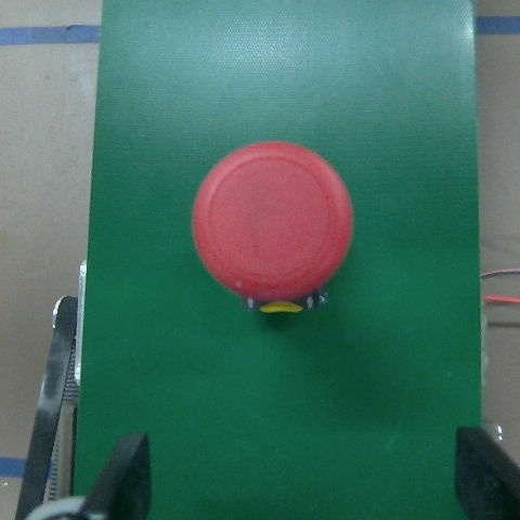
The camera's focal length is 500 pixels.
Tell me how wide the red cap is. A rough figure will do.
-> 2 in
